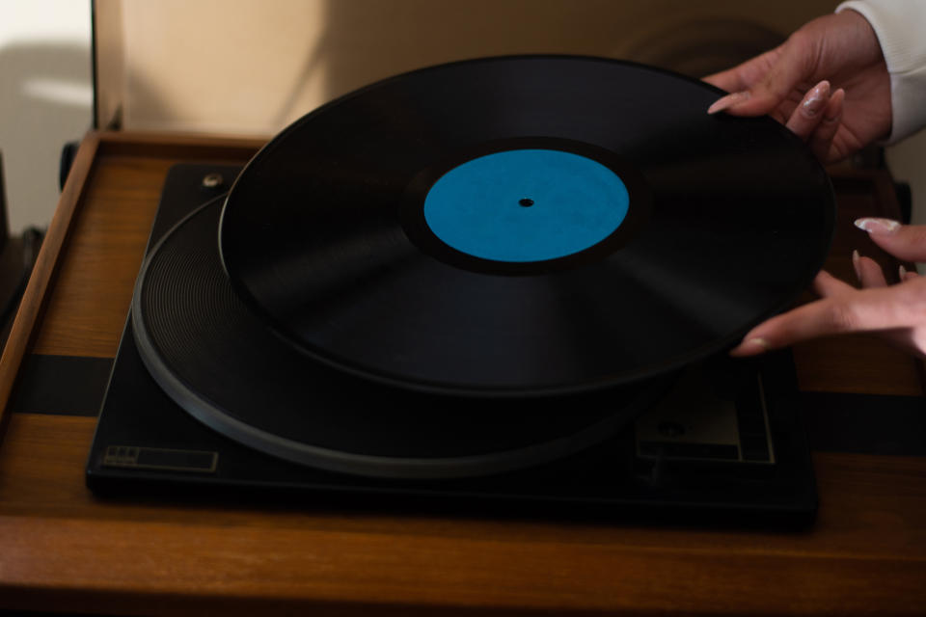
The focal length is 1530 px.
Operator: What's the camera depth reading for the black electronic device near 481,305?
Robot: 71.2 centimetres
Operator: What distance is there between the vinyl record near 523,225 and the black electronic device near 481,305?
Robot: 6.5 centimetres
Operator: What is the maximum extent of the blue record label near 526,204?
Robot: 10.4 centimetres
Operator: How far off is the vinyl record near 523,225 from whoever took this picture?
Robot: 75.9 centimetres
